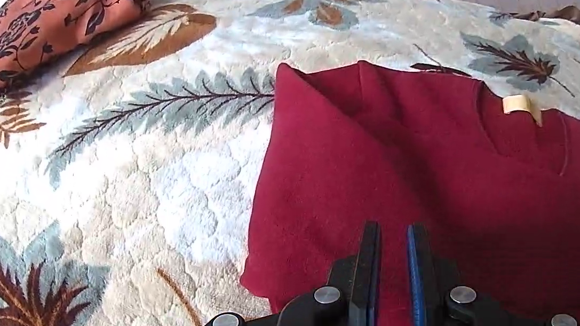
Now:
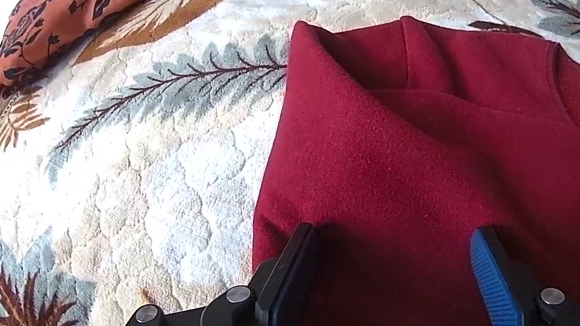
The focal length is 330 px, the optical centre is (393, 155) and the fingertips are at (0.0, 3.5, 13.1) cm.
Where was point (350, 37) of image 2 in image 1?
[319, 77]
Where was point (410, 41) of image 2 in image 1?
[365, 81]
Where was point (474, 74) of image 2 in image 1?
[415, 107]
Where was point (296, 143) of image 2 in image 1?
[287, 154]
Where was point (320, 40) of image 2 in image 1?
[299, 79]
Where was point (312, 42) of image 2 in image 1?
[293, 79]
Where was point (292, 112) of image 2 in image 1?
[282, 132]
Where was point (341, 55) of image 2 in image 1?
[315, 91]
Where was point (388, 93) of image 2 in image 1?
[352, 121]
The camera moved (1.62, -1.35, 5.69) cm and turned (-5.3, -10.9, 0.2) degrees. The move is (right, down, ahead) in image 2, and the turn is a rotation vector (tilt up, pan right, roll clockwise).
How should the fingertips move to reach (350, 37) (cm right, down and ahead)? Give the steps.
Match in image 1: (319, 77)
Lens distortion: small
Without the rotation = (319, 77) rotated by (5.3, 10.9, -0.2) degrees = (382, 46)
Shift in x = 382 − 350 = 32 px
Pixels from centre = 382 − 393 = -11 px
Depth = (focal length × move right − pixels from centre × move ahead) / shift = (330 × 1.62 − (-11) × 5.69) / 32 = (534.6 − (-62.59)) / 32 = 597.19 / 32 = 18.7 cm
Right of the camera ≈ -2.5 cm
Down from the camera ≈ -7.0 cm
Offset = (right, down, depth) − fingertips = (-2.5, -7.0, 18.7) − (0.0, 3.5, 13.1) = (-2.5, -10.5, 5.6) cm
Between the fingers? no
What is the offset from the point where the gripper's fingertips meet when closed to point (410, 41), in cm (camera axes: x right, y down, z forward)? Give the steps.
Match in image 1: (365, 81)
Lens distortion: small
Without the rotation = (365, 81) rotated by (5.3, 10.9, -0.2) degrees = (428, 48)
Shift in x = 428 − 410 = 18 px
Pixels from centre = 428 − 393 = 35 px
Depth = (focal length × move right − pixels from centre × move ahead) / shift = (330 × 1.62 − 35 × 5.69) / 18 = (534.6 − 199.15) / 18 = 335.45 / 18 = 18.6 cm
Right of the camera ≈ 1.0 cm
Down from the camera ≈ -6.7 cm
Offset = (right, down, depth) − fingertips = (1.0, -6.7, 18.6) − (0.0, 3.5, 13.1) = (1.0, -10.2, 5.5) cm
Between the fingers? no
